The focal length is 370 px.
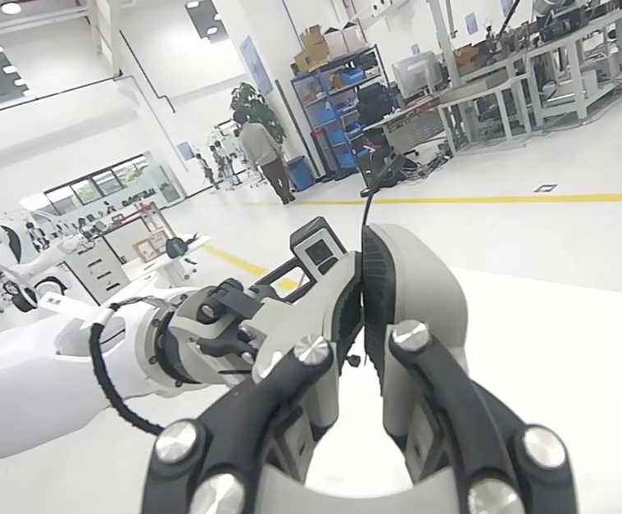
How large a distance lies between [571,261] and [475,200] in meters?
1.23

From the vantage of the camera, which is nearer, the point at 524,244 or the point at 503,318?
the point at 503,318

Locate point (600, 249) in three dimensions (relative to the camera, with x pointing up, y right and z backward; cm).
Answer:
(3.6, 144.0, -161.8)

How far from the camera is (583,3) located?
10.127 feet

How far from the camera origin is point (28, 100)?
6699 mm

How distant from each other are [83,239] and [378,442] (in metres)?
2.68

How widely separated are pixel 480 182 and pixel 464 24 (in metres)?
3.44

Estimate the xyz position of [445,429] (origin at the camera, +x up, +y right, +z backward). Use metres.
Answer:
(-0.035, 0.027, -0.071)

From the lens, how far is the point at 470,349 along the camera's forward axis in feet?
1.79

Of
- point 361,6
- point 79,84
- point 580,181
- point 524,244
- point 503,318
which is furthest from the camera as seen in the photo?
point 79,84

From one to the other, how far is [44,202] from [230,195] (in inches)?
119.07

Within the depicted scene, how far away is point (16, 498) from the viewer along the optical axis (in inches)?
82.13

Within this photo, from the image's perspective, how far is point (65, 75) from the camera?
22.656 feet

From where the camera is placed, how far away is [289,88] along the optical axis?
15.571 feet

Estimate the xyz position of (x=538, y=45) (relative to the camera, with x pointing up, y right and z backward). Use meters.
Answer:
(2.060, 2.226, -3.212)

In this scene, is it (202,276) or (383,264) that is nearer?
(383,264)

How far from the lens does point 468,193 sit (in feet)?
9.79

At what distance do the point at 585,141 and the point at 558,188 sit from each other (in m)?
0.92

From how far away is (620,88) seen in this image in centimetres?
341.0

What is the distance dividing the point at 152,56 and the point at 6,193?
3.37 m

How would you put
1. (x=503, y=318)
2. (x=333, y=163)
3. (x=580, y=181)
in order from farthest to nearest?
(x=333, y=163)
(x=580, y=181)
(x=503, y=318)

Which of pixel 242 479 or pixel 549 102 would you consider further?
pixel 549 102

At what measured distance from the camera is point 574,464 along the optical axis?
343 millimetres
